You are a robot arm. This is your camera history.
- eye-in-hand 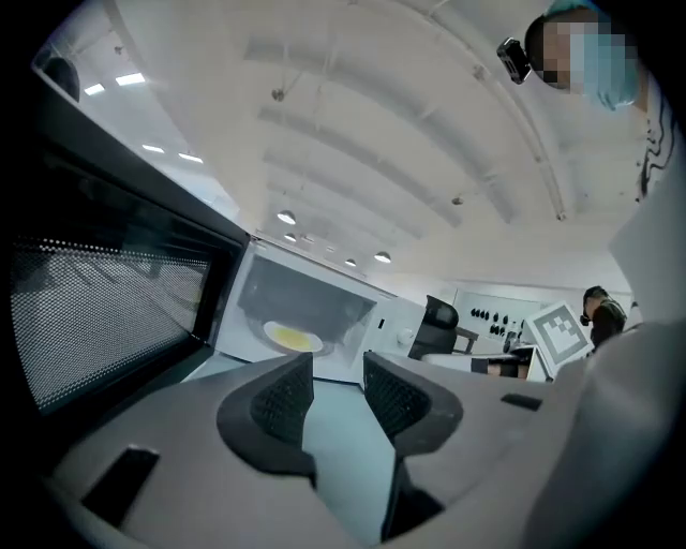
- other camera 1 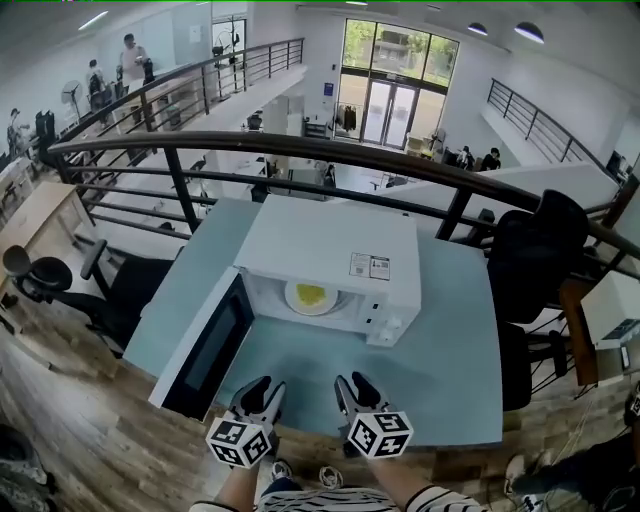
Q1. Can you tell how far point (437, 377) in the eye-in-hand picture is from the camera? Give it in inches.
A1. The camera is 2.6 inches from point (437, 377) in the eye-in-hand picture.

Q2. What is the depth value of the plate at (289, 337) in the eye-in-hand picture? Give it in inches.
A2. Roughly 14.9 inches.

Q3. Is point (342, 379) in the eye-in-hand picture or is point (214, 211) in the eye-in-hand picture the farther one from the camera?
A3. Point (342, 379) in the eye-in-hand picture is further away.

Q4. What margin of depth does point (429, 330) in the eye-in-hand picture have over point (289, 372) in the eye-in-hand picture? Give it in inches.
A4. Just about 37.0 inches.

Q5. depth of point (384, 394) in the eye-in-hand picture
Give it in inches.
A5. It's 3.3 inches away.

